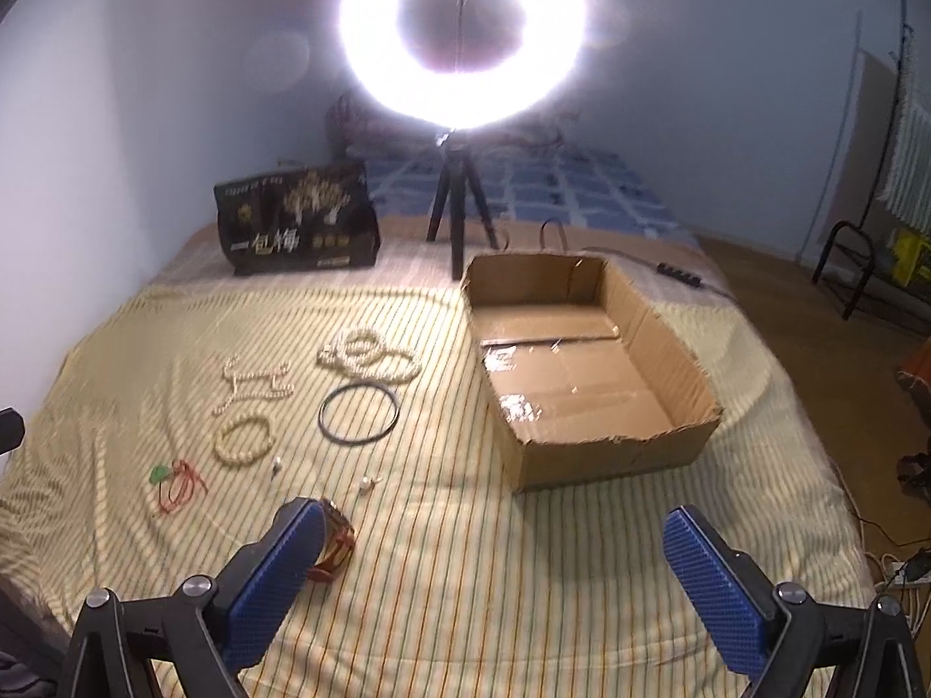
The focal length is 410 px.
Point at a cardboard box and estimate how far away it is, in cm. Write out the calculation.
Pixel: (596, 390)
Edges: (488, 379), (679, 340)
Apparent size = √((679 - 488)² + (379 - 340)²) = 195 px
Real size ≈ 18.1 cm
Distance = focal length · real size / apparent size = 410 · 18.1 / 195 = 38.1 cm
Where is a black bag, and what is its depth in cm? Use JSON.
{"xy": [294, 219], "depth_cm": 48.6}
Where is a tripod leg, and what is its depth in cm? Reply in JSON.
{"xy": [471, 168], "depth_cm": 49.5}
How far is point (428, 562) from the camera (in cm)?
25.2
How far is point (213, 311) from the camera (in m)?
0.44
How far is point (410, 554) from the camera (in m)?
0.26
